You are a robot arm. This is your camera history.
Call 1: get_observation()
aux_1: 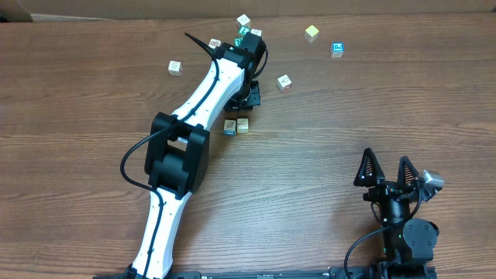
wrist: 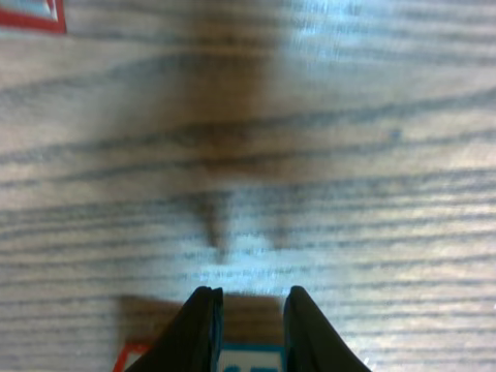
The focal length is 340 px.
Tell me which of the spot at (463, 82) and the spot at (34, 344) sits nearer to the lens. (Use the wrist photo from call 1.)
the spot at (463, 82)
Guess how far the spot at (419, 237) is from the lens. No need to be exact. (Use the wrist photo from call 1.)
11cm
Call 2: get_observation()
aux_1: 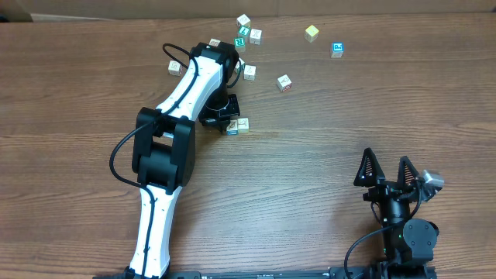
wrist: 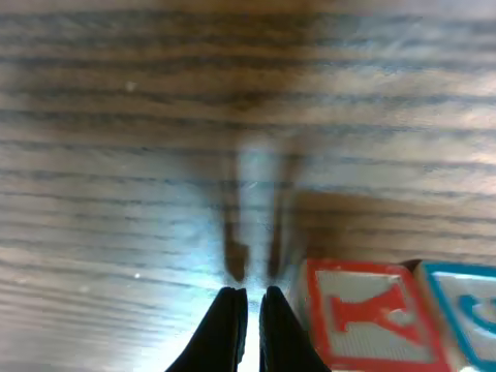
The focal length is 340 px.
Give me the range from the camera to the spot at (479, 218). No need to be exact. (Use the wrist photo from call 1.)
11cm
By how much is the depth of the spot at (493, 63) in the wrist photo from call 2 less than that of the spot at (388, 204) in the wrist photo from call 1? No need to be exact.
5cm
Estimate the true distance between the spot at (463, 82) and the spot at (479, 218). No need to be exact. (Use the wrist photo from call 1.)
4cm
